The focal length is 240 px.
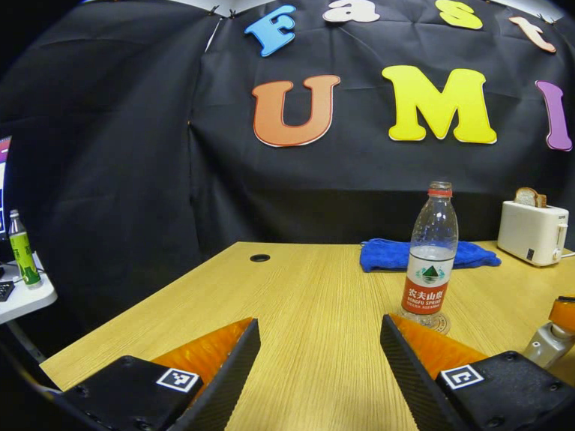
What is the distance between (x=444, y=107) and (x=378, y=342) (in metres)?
0.697

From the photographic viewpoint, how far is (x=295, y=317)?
0.321 meters

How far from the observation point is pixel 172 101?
2.246ft

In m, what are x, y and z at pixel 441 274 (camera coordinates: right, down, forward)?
(0.176, 0.078, 0.227)

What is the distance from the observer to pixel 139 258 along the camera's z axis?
0.637 meters

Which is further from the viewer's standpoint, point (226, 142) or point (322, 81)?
point (226, 142)

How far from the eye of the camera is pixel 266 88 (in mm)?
705

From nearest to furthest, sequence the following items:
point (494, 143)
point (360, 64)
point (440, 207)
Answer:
point (440, 207) → point (494, 143) → point (360, 64)

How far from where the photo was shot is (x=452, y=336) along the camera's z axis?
0.699ft

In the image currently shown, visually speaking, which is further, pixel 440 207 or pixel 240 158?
pixel 240 158

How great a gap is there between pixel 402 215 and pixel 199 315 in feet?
1.851

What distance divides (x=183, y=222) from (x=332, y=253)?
50.1 centimetres

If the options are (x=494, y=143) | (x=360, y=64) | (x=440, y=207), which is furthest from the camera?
(x=360, y=64)

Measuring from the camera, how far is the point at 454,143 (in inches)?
20.79

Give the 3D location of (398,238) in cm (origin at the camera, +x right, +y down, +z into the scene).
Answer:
(31.5, 7.5, 62.8)

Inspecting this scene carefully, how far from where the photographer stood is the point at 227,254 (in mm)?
641

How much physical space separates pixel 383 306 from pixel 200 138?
0.792 meters

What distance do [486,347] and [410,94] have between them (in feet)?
2.333

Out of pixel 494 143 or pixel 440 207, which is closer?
pixel 440 207

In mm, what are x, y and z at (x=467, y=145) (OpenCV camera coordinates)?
(503, -238, 517)

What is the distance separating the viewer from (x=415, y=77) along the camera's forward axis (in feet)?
1.752

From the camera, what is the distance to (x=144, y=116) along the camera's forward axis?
0.612 m

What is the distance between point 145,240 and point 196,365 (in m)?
0.693
